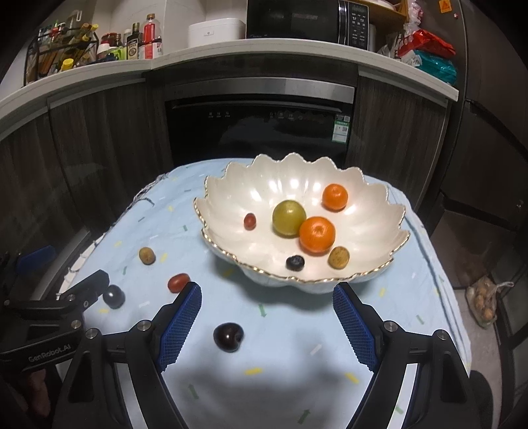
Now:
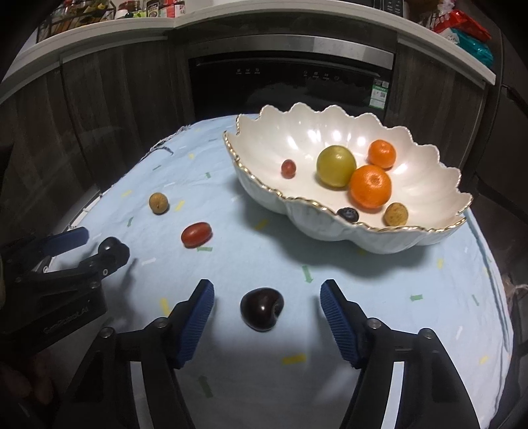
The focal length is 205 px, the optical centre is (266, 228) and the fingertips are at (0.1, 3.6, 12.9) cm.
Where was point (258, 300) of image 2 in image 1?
[225, 331]
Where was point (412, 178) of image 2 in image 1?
[360, 217]
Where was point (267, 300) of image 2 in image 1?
[231, 331]
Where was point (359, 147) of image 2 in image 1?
[314, 192]
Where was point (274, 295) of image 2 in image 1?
[236, 327]
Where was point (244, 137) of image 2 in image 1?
[212, 196]
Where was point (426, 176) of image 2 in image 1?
[374, 213]
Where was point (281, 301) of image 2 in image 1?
[242, 332]
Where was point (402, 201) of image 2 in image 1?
[345, 243]
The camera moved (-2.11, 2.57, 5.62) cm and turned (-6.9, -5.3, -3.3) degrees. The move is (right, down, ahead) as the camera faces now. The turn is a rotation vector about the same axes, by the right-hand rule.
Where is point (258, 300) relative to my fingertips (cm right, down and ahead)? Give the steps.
In image 1: (225, 331)
Lens distortion: too large to triangulate
Depth by eye ≈ 12.0 cm
Right of the camera ≈ -0.5 cm
Down from the camera ≈ 4.4 cm
From the fingertips = (right, down, depth) - fingertips = (-0.5, 4.4, 12.0) - (0.1, 3.6, 12.9) = (-0.6, 0.8, -0.9) cm
Is that point where the fingertips would close? yes
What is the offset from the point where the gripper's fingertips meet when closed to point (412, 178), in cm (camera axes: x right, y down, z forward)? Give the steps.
In image 1: (360, 217)
Lens distortion: too large to triangulate
Depth by eye ≈ 22.5 cm
Right of the camera ≈ 20.1 cm
Down from the camera ≈ -6.9 cm
From the fingertips = (right, down, depth) - fingertips = (20.1, -6.9, 22.5) - (0.1, 3.6, 12.9) = (20.0, -10.5, 9.6) cm
Is that point where the fingertips would close? no
